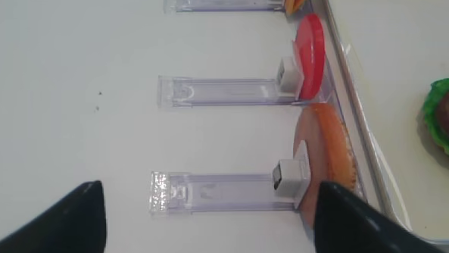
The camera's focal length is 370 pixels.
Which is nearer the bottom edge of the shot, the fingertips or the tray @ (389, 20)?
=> The fingertips.
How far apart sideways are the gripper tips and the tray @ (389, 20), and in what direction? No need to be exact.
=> Right 228 millimetres.
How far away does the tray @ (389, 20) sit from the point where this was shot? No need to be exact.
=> 464 millimetres.
